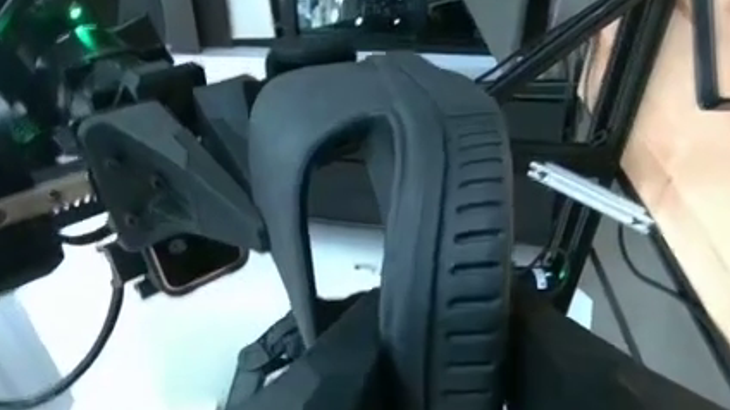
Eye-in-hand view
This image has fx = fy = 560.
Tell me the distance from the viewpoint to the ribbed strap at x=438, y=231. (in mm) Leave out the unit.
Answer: 86
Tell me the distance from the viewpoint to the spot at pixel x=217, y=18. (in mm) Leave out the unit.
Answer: 3503
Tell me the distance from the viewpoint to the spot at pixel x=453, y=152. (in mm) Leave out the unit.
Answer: 89
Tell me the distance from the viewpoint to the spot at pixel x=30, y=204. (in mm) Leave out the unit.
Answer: 214
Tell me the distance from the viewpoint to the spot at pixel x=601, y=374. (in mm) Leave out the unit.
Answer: 68
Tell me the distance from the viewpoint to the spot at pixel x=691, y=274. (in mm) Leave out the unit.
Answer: 508
